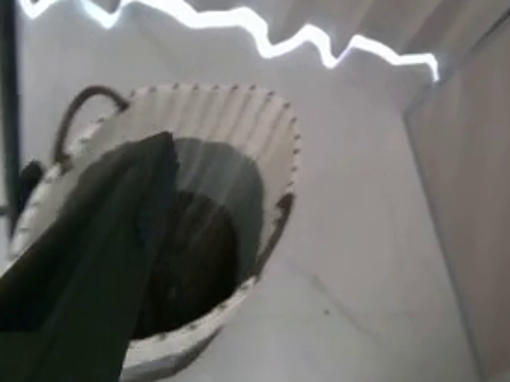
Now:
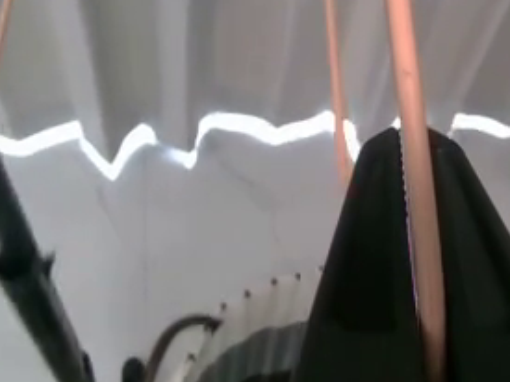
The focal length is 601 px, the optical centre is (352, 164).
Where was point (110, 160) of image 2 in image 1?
[34, 1]
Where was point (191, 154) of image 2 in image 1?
[112, 17]
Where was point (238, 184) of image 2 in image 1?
[152, 48]
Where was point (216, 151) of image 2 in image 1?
[137, 18]
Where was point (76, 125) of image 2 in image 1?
out of view
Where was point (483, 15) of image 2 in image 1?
out of view
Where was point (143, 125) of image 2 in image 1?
out of view
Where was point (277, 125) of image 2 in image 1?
[197, 10]
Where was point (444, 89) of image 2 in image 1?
[348, 8]
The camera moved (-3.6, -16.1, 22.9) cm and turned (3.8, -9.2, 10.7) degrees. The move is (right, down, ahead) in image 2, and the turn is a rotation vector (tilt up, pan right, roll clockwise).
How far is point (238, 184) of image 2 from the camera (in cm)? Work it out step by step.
Same point in image 1: (152, 48)
Lens distortion: small
Corrected for the turn = (152, 48) rotated by (-3.8, 9.2, -10.7) degrees = (242, 121)
Shift in y = 121 - 184 = -63 px
Pixels from centre = 121 - 164 = -43 px
Depth = (focal length * move down - pixels from centre * move ahead) / shift = (601 * (-16.1) - (-43) * 22.9) / (-63) = (-9676.1 - (-984.7)) / (-63) = -8691.4 / (-63) = 138.0 cm
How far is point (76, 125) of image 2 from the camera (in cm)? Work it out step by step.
Same point in image 1: out of view, so can't triangulate
Depth ~ 128.2 cm
